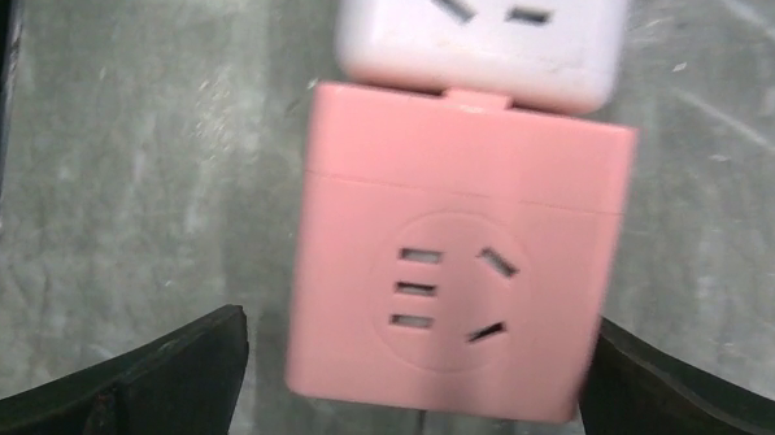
Operator: The white plug @ [479, 16] within 10 cm of the fingers' ends? Yes or no?
Robot: Yes.
Operator: Should the TCP slide left or right to align with the socket @ [464, 191]?
Robot: right
Operator: Please report the distance between the lens and the socket @ [464, 191]. I need it in centimetres. No need to be exact. Leave out the unit.
Robot: 10
